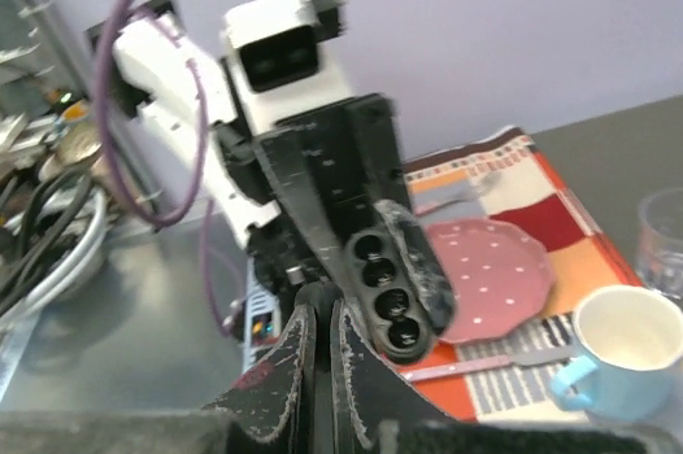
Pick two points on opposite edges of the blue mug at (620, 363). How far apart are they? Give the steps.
True span ≈ 11.5 cm
Opposite edges: (603, 416), (646, 289)
Span in the image = √((646 − 603)² + (416 − 289)²) = 134 px
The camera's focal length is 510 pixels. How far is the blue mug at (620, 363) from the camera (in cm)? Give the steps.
Distance = focal length × true span / span in the image = 510 × 11.5 / 134 = 43.8 cm
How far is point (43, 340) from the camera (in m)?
0.725
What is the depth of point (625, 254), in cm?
58.7
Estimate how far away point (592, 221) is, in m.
0.623
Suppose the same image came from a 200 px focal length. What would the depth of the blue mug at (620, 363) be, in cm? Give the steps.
Distance = focal length × true span / span in the image = 200 × 11.5 / 134 = 17.2 cm
